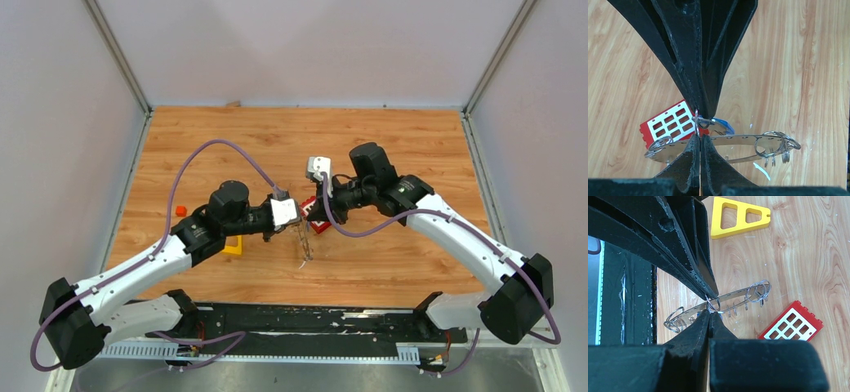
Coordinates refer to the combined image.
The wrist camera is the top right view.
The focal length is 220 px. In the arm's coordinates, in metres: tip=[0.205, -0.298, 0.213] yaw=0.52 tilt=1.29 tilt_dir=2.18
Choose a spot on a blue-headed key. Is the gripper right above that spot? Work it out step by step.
Blue-headed key: at (725, 125)
Spot straight below the gripper: (740, 173)
Offset right in the image ≈ 0.014 m (measured in the arm's xy plane; from this camera angle, the point appears left of the landing spot)
Offset up in the image ≈ 0.014 m
Image right, in the arm's axes = (cos(yaw), sin(yaw)) = (cos(0.52), sin(0.52)) = (0.868, 0.497)
Image up, in the arm's axes = (-sin(yaw), cos(yaw)) = (-0.497, 0.868)
Move = offset right * image right + offset up * image up = 0.014 * (0.868, 0.497) + 0.014 * (-0.497, 0.868) = (0.005, 0.019) m
New position = tip + move = (0.205, -0.298) + (0.005, 0.019) = (0.210, -0.279) m
Distance to move = sqrt(0.005^2 + 0.019^2) = 0.01965 m
Lined up (within 0.02 m)? 0.01965 < 0.02, so yes
